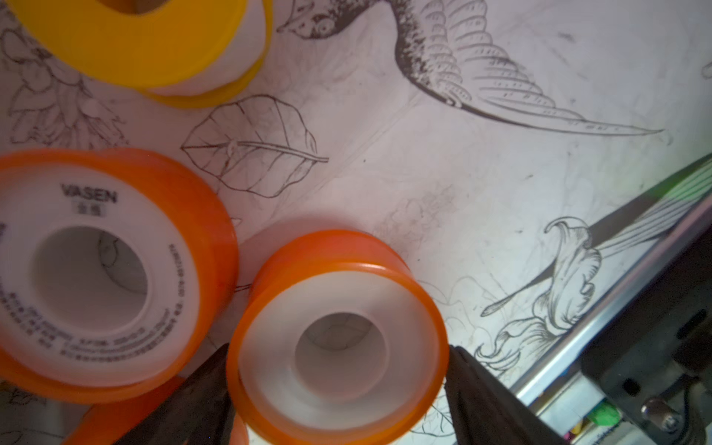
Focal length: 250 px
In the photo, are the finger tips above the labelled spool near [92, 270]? No.
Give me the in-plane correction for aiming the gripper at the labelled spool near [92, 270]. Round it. You'd go 9 cm left and 3 cm up.
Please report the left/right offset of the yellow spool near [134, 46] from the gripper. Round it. Roughly 5 cm left for the yellow spool near [134, 46].
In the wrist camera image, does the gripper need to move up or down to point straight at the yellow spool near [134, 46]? Go up.
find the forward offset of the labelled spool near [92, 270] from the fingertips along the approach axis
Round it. 1 cm along the approach axis.
